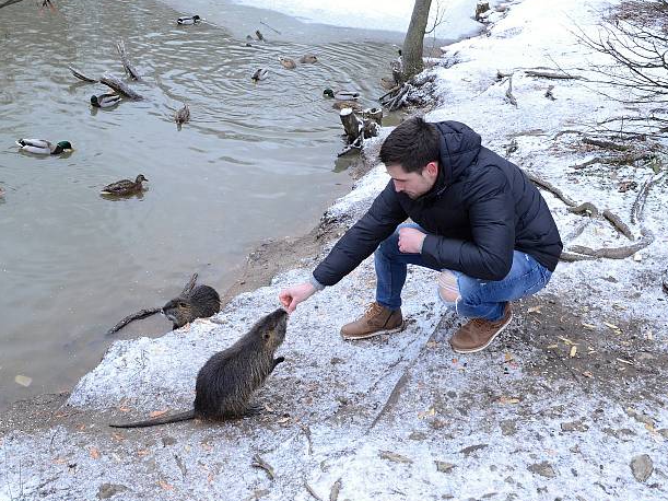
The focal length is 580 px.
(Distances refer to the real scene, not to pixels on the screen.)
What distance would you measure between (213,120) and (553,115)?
18.3ft

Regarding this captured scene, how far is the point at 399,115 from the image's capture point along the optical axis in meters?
11.2

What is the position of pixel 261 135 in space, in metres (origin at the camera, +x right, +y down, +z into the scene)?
(-1.22, -1.95, 9.69)

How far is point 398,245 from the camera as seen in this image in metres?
3.64

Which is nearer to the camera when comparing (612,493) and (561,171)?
(612,493)

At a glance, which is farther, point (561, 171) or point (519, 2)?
point (519, 2)

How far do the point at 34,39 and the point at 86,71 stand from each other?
225 centimetres

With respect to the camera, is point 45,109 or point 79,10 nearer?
point 45,109

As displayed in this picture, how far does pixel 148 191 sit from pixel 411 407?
18.1ft

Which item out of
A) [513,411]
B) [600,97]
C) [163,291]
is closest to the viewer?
[513,411]

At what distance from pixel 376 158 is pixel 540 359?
5.49 meters

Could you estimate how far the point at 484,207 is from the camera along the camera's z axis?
10.3ft

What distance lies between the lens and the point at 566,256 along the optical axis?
4881 mm

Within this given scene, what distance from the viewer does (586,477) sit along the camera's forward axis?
2.98 m

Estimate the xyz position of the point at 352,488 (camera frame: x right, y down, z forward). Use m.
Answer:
(0.09, 1.22, 2.95)

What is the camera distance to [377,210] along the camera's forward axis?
11.5 feet

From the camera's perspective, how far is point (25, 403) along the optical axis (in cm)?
454

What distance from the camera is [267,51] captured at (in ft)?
45.2

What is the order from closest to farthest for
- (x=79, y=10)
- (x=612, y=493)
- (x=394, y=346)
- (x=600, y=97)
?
(x=612, y=493) → (x=394, y=346) → (x=600, y=97) → (x=79, y=10)

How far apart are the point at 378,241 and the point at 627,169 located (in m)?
3.95

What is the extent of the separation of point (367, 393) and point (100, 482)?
1.66 meters

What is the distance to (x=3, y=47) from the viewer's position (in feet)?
39.2

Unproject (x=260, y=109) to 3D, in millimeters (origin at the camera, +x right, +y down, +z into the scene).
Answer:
(-1357, -2603, 10628)
